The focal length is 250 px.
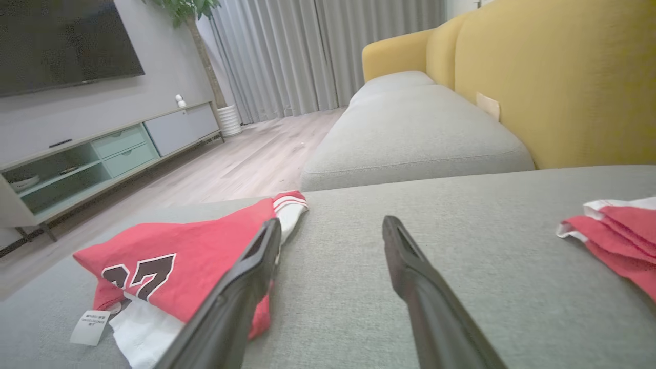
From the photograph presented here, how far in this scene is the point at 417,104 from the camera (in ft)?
3.114

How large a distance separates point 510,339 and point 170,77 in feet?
11.585

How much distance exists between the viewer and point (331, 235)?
0.306 meters

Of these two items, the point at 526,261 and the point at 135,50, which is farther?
the point at 135,50

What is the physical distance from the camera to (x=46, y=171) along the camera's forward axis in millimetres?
1581

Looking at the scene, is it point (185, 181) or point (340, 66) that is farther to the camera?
point (340, 66)

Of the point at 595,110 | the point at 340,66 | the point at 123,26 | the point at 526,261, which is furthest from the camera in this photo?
the point at 340,66

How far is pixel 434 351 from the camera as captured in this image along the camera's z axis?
5.9 centimetres

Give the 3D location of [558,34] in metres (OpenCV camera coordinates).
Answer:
(0.435, -0.325, 0.450)

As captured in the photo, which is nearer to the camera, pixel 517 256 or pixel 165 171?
pixel 517 256

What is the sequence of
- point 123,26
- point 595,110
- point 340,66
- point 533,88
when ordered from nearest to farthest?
1. point 595,110
2. point 533,88
3. point 123,26
4. point 340,66

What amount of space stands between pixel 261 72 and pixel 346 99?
1288 mm

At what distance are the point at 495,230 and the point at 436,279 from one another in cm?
23.0

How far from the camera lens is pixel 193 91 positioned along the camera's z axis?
3.064 metres

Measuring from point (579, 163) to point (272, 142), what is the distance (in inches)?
94.25

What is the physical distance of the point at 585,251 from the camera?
21.2 cm

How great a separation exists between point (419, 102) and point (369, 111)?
198 millimetres

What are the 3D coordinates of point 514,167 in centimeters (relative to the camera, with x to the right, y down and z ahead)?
(40.2, -8.1, 53.6)

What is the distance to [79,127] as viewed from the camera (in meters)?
1.866

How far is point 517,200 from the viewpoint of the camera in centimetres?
29.8

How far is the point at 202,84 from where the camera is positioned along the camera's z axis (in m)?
3.223

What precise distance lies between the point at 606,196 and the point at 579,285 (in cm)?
17.0

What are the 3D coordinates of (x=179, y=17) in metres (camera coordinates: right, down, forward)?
(-1.713, -2.157, 2.798)
